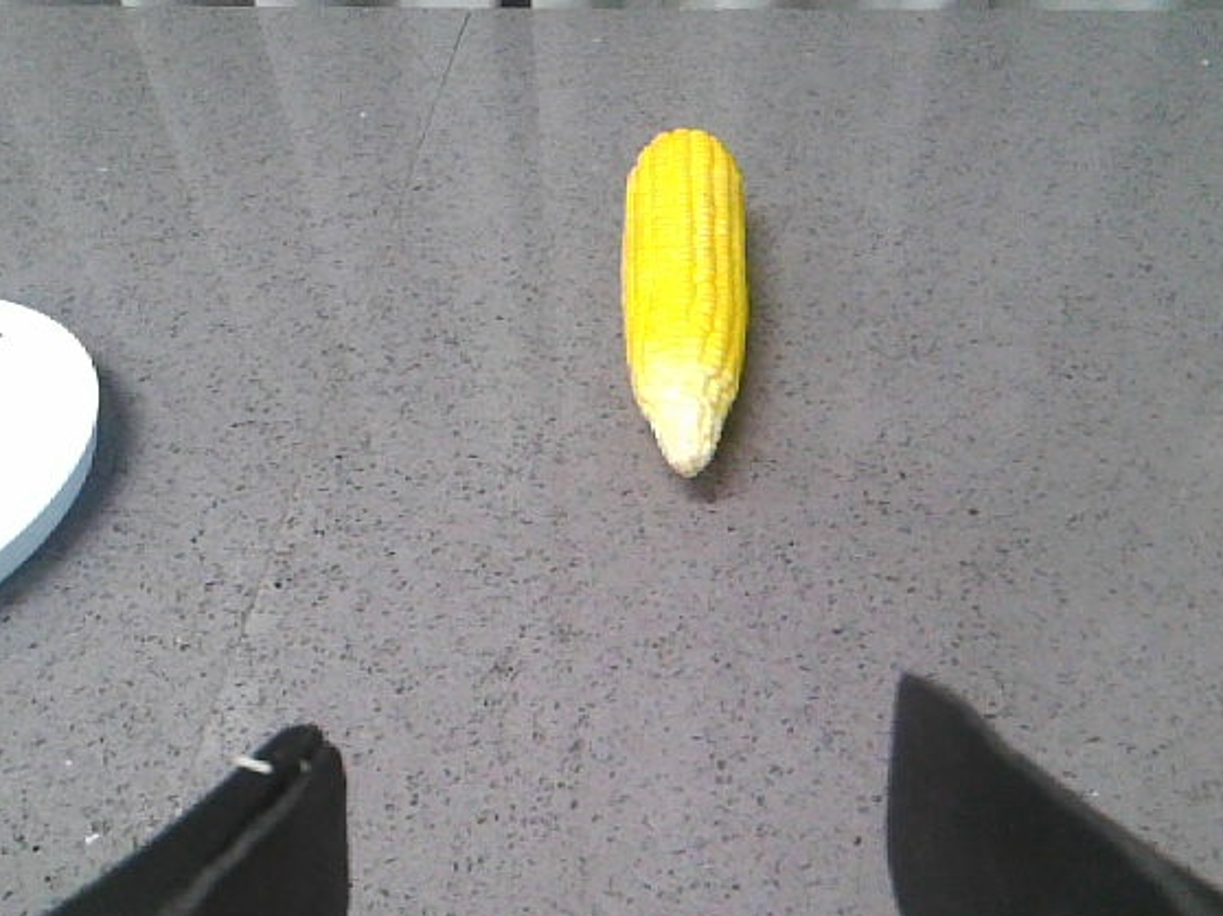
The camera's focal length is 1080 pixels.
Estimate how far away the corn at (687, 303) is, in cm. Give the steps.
True span ≈ 4.5 cm
Edge pixels: (623, 303), (746, 303)
Apparent span = 746 - 623 = 123 px
Distance from the camera = focal length × true span / apparent span = 1080 × 4.5 / 123 = 39.5 cm
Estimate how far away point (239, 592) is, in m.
0.351
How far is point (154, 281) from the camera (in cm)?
47.2
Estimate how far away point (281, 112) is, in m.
0.577
